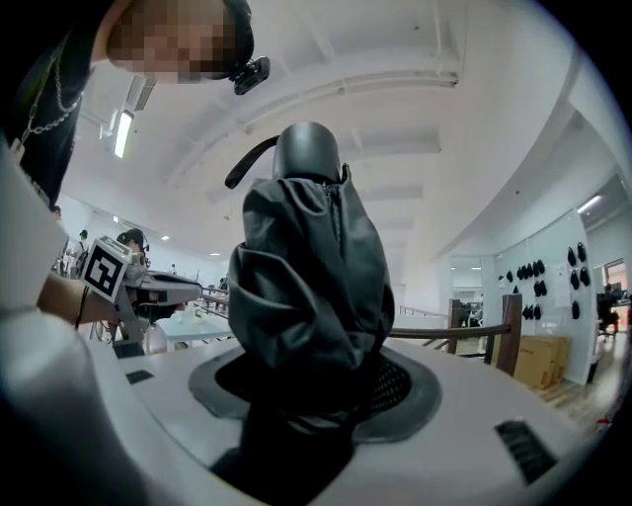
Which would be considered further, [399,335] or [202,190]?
[202,190]

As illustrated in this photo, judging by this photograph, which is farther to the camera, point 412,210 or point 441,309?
point 412,210

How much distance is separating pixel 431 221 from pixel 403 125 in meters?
1.949

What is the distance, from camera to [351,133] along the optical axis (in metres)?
1.894

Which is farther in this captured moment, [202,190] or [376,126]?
[202,190]

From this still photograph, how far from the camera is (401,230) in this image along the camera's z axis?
14.908ft

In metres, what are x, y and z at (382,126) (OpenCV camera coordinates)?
(0.950, -1.833, 1.672)

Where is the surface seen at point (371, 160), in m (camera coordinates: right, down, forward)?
(0.923, -1.551, 2.201)

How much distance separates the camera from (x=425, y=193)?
2.716 m

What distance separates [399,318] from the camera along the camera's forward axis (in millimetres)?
2159

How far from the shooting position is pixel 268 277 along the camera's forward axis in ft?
0.223

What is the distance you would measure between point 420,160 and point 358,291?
3.187 m

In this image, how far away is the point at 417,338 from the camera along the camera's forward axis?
913mm

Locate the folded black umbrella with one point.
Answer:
(310, 266)

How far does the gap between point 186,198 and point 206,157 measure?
2.148 m

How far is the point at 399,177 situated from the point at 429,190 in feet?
2.183

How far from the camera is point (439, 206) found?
211.9cm

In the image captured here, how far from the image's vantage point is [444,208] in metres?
1.937
